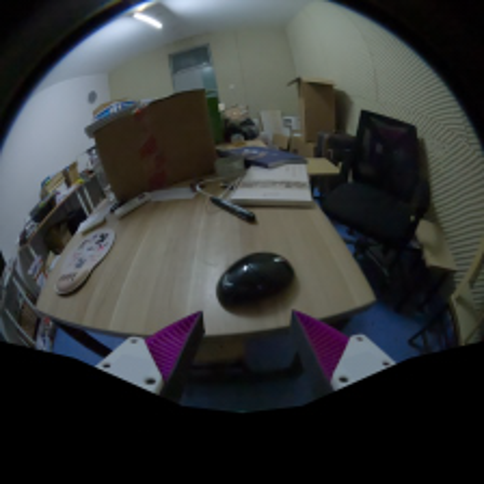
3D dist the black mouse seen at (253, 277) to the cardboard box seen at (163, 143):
538 millimetres
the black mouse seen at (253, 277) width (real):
54 millimetres
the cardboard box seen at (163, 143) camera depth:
515 millimetres
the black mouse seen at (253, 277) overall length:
98 millimetres
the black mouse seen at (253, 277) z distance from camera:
221 millimetres
